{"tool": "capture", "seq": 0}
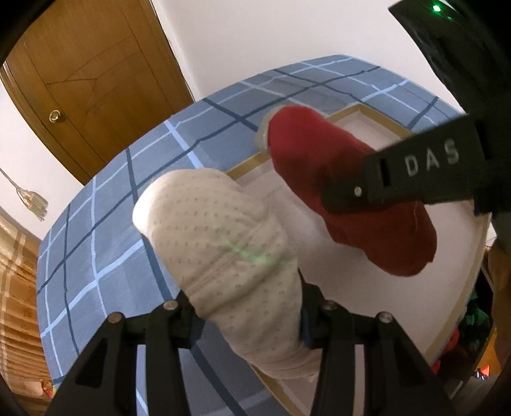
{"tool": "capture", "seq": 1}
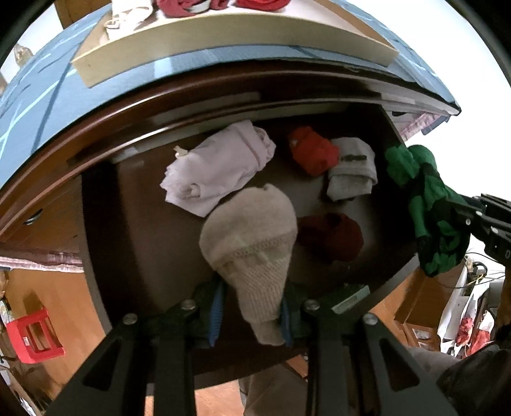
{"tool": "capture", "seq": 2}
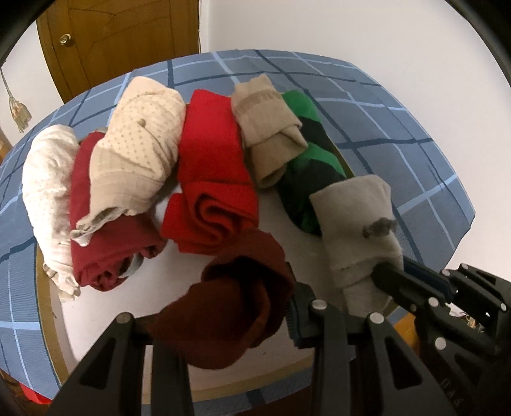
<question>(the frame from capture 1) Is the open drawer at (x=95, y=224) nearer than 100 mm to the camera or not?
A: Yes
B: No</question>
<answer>B</answer>
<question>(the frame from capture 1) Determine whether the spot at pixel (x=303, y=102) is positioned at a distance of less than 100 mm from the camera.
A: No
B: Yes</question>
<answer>A</answer>
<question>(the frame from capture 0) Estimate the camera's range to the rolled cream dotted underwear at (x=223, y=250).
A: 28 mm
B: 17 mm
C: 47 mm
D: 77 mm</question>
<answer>D</answer>
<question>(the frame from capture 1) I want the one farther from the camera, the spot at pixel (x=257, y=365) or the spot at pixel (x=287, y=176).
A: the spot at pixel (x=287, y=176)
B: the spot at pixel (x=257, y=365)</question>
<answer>A</answer>
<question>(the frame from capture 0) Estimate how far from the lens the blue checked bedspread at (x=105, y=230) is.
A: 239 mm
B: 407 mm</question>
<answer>A</answer>
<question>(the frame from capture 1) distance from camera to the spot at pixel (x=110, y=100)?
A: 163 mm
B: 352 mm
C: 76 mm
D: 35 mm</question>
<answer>C</answer>
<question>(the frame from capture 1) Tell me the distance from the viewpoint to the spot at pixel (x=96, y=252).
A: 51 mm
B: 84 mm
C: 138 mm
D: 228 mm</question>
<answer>C</answer>
